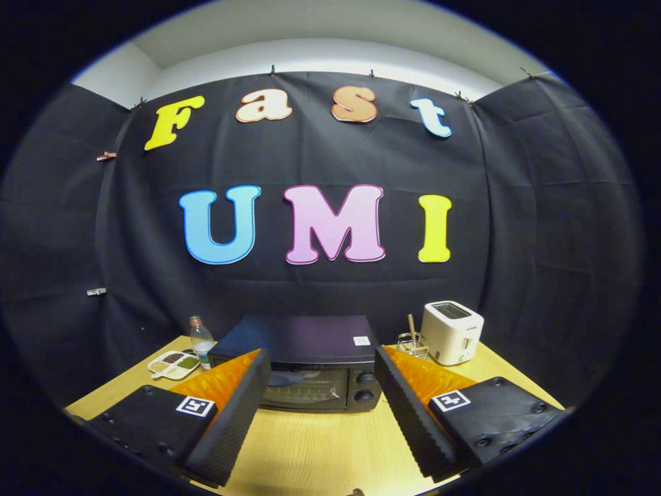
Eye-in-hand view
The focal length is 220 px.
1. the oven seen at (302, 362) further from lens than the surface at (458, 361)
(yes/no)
no
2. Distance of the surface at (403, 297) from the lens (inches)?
Somewhere near 32.6in.
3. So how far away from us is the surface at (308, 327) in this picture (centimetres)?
Around 51.3cm.
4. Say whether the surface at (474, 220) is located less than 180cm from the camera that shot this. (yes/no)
yes
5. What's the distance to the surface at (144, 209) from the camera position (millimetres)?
The camera is 714mm from the surface at (144, 209).
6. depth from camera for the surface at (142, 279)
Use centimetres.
I'd estimate 72.2cm.
